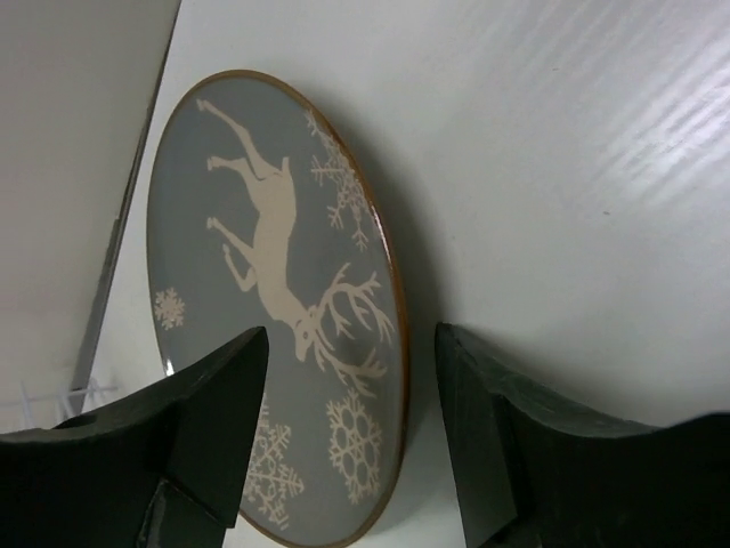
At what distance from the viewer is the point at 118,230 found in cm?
43.5

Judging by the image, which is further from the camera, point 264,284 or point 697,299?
point 264,284

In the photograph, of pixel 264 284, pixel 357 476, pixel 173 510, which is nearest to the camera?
pixel 173 510

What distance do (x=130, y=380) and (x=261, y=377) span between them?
363 millimetres

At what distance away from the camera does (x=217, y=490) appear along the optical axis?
96 millimetres

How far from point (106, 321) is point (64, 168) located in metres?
0.176

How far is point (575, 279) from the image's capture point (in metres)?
0.119

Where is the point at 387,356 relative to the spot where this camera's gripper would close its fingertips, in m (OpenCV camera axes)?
(0.012, 0.008, 0.006)

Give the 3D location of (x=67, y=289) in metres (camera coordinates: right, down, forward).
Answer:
(-0.322, 0.013, 0.480)

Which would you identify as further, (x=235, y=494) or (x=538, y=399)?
(x=235, y=494)

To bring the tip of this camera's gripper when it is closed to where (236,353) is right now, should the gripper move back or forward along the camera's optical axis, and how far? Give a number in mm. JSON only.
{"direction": "back", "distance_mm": 32}

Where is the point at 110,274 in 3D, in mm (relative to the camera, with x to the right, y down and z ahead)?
(-266, -3, 463)

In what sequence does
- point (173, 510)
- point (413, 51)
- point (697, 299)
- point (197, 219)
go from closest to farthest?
point (173, 510), point (697, 299), point (413, 51), point (197, 219)

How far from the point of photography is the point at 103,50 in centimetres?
29.9

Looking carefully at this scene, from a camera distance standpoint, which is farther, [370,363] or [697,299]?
[370,363]

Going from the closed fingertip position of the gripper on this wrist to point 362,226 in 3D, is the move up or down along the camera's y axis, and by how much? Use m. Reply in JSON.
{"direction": "up", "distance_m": 0.036}

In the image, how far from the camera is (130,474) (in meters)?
0.063

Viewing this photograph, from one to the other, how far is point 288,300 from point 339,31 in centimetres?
10.9

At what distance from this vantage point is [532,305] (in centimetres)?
12.9

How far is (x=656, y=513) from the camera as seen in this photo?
0.138ft

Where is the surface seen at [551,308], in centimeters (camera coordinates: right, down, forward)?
(5.1, 0.9, 12.5)

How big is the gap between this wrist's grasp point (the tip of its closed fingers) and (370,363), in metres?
0.020

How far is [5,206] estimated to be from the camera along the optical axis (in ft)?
1.187

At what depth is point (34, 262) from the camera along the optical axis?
42.8 cm

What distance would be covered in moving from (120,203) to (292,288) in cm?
30.2

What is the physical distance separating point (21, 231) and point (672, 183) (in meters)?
0.471

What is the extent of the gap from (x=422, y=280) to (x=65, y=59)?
0.968ft
